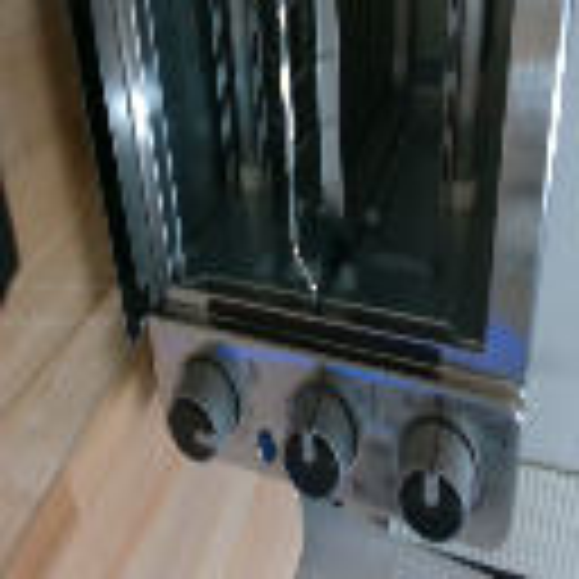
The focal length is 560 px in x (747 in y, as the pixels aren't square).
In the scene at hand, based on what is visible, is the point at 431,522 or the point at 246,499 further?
the point at 246,499

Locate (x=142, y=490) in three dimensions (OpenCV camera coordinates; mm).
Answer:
(-92, 95, 351)

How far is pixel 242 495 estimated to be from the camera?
50.7cm

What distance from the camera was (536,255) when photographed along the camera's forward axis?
219 mm

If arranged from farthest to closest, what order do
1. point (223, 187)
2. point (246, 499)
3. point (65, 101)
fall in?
point (246, 499), point (223, 187), point (65, 101)

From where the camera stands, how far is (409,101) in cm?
42.9

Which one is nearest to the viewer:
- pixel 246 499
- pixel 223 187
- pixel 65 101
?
pixel 65 101

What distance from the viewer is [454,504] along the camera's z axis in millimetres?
245

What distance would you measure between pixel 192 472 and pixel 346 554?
1.362 feet

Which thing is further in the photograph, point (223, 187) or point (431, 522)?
point (223, 187)

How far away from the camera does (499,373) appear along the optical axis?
0.24m

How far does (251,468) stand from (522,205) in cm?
17.6

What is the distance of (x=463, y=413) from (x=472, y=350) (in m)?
0.02

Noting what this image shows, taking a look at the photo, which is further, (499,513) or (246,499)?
(246,499)

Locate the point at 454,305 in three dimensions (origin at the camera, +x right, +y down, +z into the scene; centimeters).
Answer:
(7.7, 0.6, 26.4)

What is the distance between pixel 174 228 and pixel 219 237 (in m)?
0.03

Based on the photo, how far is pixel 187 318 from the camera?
0.29 m

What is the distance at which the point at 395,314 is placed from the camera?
0.863 ft

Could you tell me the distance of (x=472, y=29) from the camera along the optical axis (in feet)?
0.95

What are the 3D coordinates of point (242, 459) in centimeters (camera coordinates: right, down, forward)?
(-2.7, 7.1, 31.0)

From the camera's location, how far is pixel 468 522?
271 millimetres

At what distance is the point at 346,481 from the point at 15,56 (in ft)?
0.69

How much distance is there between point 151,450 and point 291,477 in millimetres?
122
